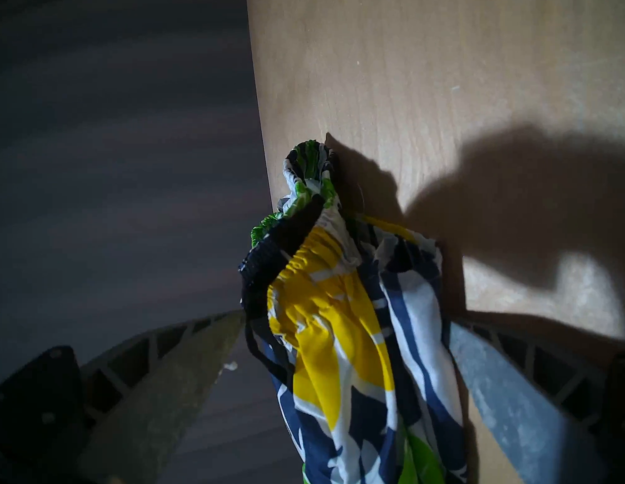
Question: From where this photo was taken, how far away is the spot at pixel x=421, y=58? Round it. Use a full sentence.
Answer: The spot at pixel x=421, y=58 is at a depth of 10 cm.

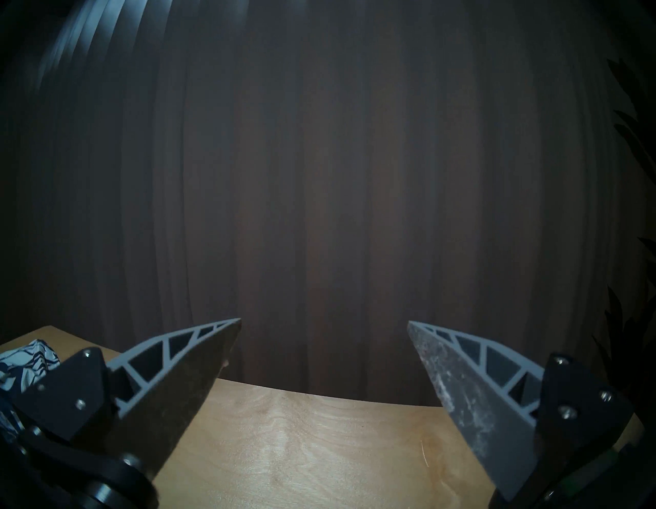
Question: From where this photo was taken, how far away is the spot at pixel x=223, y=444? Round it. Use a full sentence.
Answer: The spot at pixel x=223, y=444 is at a depth of 25 cm.

